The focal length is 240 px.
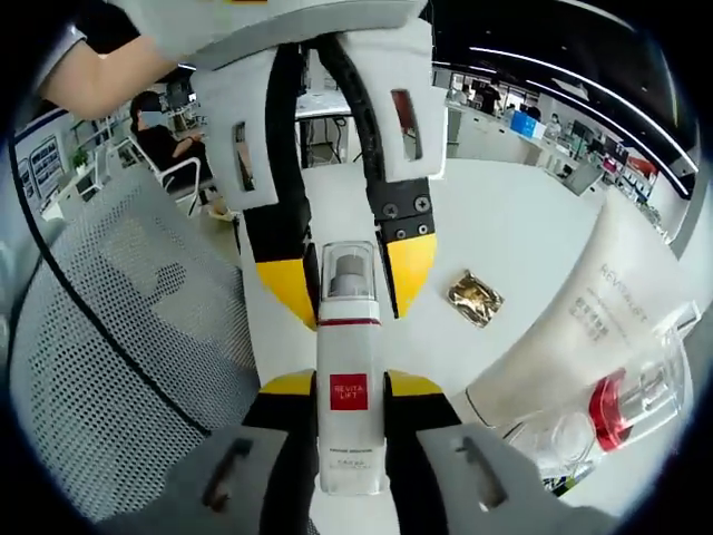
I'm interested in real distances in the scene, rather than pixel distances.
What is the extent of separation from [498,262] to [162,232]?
391mm

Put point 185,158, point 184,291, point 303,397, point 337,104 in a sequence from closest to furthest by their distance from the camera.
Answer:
point 303,397 → point 184,291 → point 337,104 → point 185,158

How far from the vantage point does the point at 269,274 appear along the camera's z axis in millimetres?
93

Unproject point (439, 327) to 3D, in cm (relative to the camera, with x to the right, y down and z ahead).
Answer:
(8.4, 5.9, 21.5)

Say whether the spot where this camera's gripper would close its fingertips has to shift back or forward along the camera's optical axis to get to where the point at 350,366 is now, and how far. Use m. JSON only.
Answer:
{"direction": "back", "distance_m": 0.038}

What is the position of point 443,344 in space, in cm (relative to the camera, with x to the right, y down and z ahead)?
(8.4, 7.3, 20.1)

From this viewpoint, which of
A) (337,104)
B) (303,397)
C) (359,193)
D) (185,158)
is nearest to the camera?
(303,397)

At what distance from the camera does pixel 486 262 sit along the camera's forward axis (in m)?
0.284

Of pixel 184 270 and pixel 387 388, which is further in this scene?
pixel 184 270

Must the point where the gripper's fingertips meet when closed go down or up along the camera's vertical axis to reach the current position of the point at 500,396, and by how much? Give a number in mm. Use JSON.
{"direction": "down", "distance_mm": 20}

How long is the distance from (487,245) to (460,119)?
3.590m

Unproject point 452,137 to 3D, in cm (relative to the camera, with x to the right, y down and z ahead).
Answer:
(154.5, -203.2, 304.1)

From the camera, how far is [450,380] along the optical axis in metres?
0.176

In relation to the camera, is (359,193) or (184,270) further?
(359,193)

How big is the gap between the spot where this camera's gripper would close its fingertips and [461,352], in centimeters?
11.5

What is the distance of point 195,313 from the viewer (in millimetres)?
162

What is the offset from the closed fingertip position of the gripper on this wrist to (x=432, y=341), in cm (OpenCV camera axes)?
(6.2, 1.4, 7.6)

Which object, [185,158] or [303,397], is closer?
[303,397]

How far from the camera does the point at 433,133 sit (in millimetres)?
69

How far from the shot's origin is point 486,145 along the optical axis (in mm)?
2125

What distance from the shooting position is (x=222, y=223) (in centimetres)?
146.3

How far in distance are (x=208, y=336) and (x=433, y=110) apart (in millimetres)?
213

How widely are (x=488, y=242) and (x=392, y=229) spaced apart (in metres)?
0.299

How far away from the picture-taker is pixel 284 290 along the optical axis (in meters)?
0.097

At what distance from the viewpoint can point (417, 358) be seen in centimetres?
19.2

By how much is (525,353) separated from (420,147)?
0.107m

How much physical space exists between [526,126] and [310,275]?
2.824 metres
